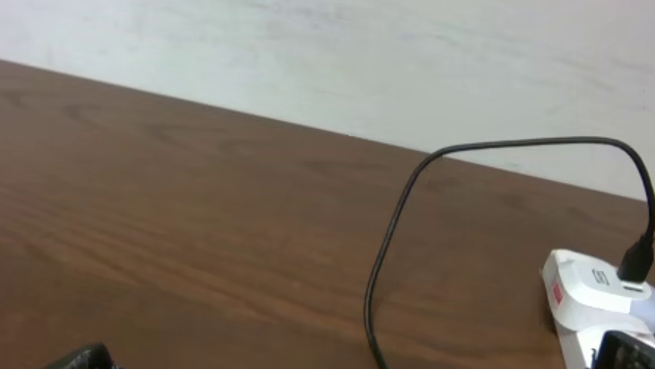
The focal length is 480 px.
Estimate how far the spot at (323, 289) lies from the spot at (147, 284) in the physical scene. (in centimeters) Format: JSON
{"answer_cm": 12.6}
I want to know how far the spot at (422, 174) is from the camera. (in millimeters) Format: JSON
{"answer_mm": 536}
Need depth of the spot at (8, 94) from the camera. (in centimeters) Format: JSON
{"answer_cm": 59.8}
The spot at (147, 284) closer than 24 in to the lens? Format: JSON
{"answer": true}
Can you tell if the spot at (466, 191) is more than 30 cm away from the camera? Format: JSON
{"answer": true}
